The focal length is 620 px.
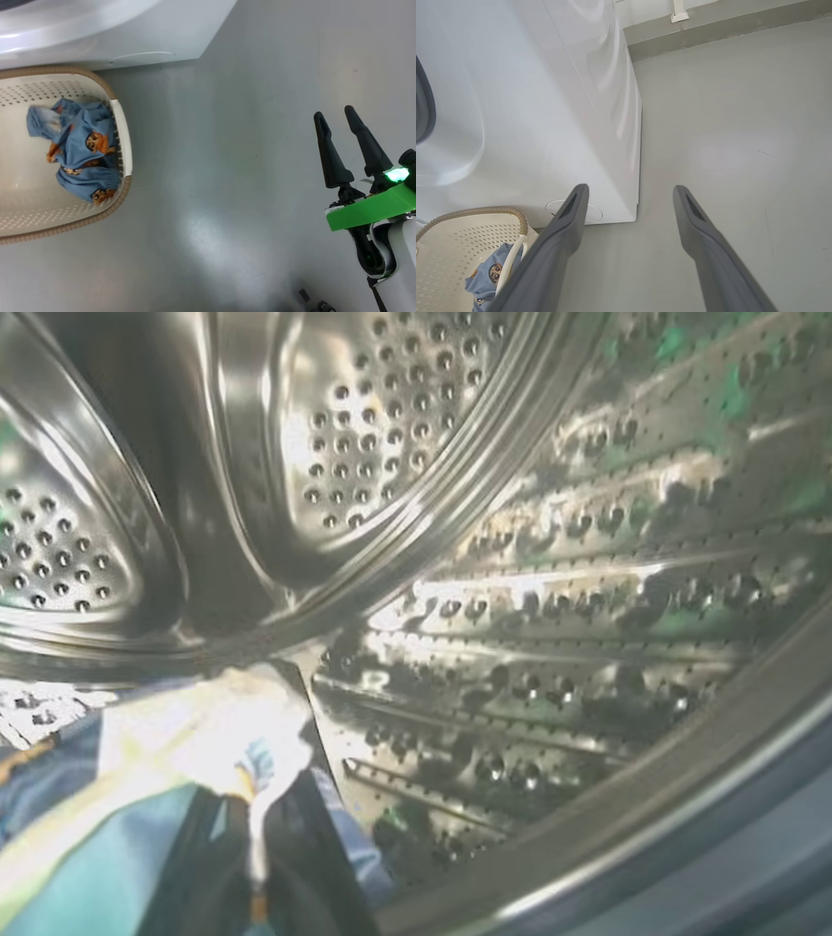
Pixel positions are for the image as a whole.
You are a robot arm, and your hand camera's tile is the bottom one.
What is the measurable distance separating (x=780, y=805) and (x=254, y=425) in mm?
298

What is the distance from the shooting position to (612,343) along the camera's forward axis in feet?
1.011

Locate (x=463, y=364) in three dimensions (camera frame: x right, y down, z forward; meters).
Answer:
(0.023, -0.134, 0.339)

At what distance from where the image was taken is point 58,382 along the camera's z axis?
0.287 meters

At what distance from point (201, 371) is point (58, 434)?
84 mm

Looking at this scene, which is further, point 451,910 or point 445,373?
point 445,373

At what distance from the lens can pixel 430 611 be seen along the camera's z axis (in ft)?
1.156

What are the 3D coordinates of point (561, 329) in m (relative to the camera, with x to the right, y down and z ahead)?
(0.066, -0.139, 0.320)

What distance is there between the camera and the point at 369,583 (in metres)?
0.380

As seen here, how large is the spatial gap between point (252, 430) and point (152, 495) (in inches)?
2.64

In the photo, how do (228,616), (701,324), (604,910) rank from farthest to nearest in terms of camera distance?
(228,616)
(701,324)
(604,910)

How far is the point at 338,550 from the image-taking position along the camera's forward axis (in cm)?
38.3

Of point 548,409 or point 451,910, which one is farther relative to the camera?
point 548,409

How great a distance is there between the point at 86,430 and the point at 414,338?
17.9cm

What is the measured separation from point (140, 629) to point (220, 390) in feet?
0.512

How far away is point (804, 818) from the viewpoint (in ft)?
0.430

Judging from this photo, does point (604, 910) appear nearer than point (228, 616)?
Yes

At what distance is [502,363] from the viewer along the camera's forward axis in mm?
336

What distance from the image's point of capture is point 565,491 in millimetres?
323

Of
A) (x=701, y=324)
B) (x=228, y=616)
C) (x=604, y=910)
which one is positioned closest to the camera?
(x=604, y=910)

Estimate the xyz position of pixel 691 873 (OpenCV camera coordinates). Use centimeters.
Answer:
(5.5, 5.1, 13.9)

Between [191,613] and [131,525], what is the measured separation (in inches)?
2.72

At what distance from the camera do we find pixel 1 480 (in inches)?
12.05
